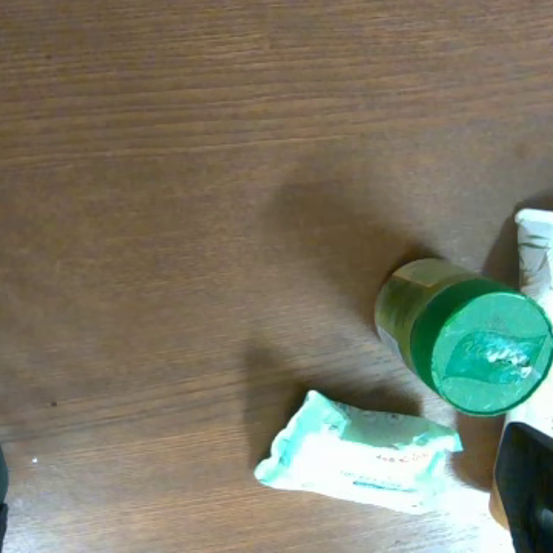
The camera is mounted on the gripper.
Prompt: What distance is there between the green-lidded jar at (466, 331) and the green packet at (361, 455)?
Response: 10.8 cm

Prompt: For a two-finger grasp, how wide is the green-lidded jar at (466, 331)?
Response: 6.0 cm

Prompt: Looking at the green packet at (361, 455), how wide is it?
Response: 5.7 cm

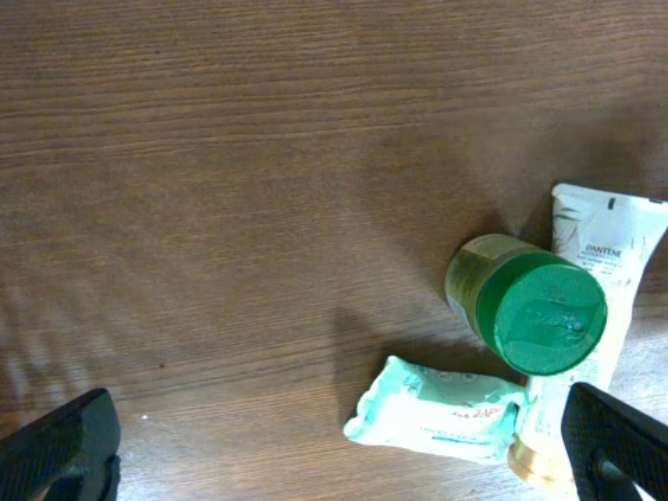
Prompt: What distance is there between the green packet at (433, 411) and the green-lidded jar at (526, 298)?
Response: 10.8 cm

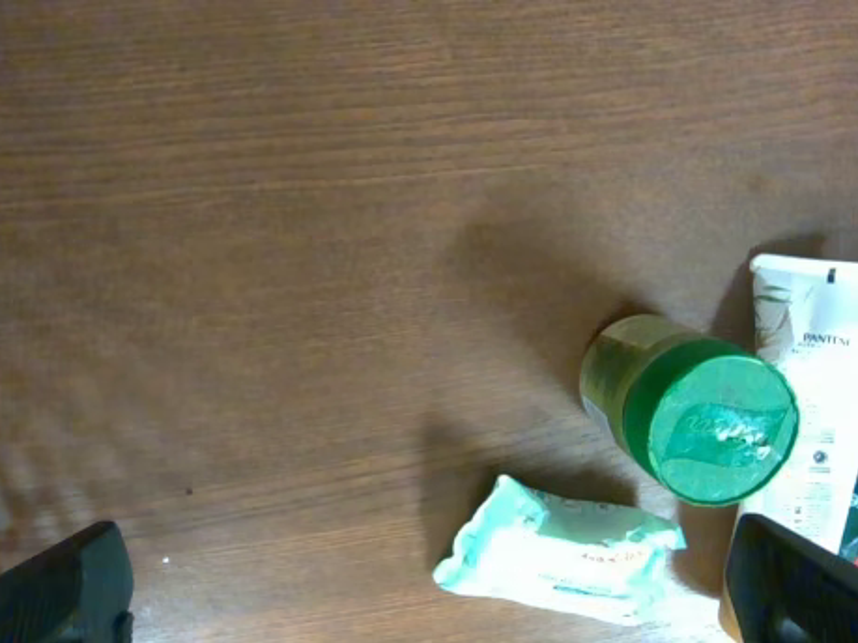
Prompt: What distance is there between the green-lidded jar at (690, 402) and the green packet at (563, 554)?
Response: 10.8 cm

